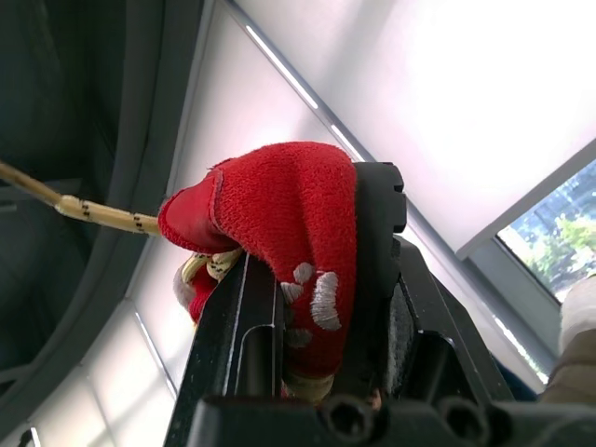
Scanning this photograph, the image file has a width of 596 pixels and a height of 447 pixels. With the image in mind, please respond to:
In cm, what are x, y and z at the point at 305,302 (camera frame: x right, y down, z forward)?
(0.1, 1.5, 6.9)

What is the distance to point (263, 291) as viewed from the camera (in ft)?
0.22

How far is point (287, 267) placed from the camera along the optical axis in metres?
0.07

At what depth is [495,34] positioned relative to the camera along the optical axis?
795mm

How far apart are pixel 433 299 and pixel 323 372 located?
27mm

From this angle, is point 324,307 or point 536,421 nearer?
point 536,421

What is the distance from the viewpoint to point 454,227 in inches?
38.84

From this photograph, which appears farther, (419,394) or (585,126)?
(585,126)

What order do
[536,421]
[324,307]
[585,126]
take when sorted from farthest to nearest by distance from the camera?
[585,126], [324,307], [536,421]

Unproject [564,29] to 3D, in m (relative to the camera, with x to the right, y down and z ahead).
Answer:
(0.532, -0.388, 0.710)

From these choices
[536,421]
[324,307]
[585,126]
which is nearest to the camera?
[536,421]

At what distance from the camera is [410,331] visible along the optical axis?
65 millimetres

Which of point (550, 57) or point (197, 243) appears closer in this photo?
point (197, 243)

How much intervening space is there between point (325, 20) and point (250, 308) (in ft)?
3.98

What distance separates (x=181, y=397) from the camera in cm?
5.8

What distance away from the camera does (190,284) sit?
3.83 inches

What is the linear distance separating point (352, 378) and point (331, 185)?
0.144 feet

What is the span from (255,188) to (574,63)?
0.91 metres

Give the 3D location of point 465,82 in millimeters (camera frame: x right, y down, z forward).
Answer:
(404, -342, 867)

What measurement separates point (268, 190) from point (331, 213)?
13 mm

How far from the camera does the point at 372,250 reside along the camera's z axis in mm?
72

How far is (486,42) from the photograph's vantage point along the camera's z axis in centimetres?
81.2

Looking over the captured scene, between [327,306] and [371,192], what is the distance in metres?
0.03
